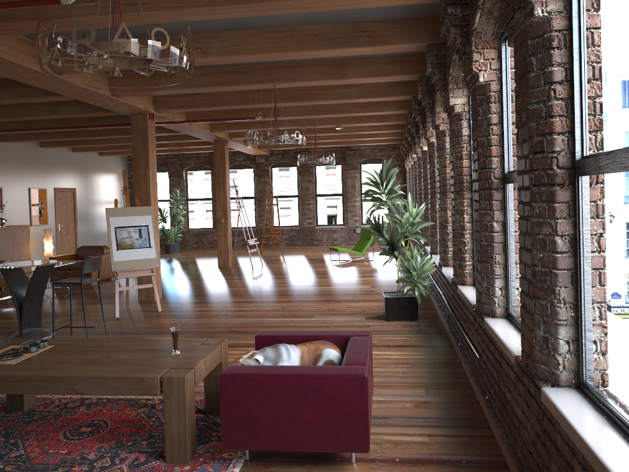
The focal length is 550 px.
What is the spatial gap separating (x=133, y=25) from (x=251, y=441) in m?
2.34

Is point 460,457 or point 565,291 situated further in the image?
point 460,457

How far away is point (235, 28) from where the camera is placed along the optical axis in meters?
5.63

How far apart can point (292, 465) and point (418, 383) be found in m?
1.70

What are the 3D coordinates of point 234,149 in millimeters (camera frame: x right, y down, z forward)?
(-2360, -2556, 16241)

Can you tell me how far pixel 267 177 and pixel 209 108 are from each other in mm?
9284

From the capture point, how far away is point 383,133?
1423 cm

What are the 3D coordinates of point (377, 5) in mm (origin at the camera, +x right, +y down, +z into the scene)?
(504, -1841, 4336)

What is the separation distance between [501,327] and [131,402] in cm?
290

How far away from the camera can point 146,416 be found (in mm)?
4158

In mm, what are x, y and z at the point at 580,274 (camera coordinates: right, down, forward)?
(1193, 171, 2478)

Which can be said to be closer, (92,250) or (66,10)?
(66,10)

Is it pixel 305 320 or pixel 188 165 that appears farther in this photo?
pixel 188 165

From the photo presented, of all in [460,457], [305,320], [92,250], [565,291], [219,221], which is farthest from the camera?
[219,221]

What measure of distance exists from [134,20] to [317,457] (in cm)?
270

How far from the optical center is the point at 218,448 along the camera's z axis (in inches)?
142

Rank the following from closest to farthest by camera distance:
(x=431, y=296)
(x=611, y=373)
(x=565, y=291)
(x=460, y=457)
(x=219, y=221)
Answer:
(x=611, y=373) → (x=565, y=291) → (x=460, y=457) → (x=431, y=296) → (x=219, y=221)

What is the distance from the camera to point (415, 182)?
41.8 ft

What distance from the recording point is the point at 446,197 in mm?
6882

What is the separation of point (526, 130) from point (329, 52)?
3449mm

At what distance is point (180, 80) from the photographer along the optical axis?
3.26 metres

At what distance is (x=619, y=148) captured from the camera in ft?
6.85

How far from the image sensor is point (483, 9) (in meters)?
3.61
